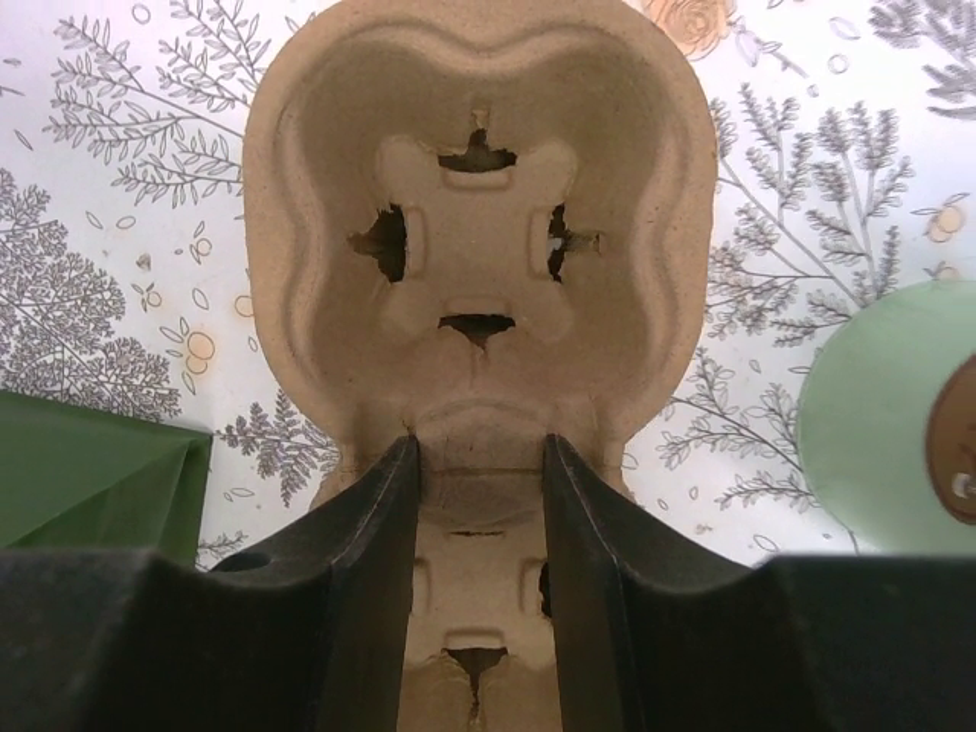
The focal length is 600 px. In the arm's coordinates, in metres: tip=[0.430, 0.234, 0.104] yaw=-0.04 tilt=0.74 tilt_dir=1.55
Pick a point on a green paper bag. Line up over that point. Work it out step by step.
Green paper bag: at (89, 479)
Where the gripper would land: (483, 449)
Gap right in the picture ~ -0.116 m
Gap up in the picture ~ -0.015 m
Picture right, in the arm's axes = (cos(yaw), sin(yaw)) = (cos(-0.04), sin(-0.04)) = (0.999, -0.040)
Picture up, in the arm's axes = (-sin(yaw), cos(yaw)) = (0.040, 0.999)
Move = gap right * picture right + gap up * picture up = -0.116 * (0.999, -0.040) + (-0.015) * (0.040, 0.999) = (-0.116, -0.010) m
Target = tip + move = (0.430, 0.234) + (-0.116, -0.010) = (0.314, 0.224) m
Distance to move = sqrt((-0.116)**2 + (-0.010)**2) = 0.116 m
Lined up already (within 0.02 m)? 0.116 >= 0.02, so no
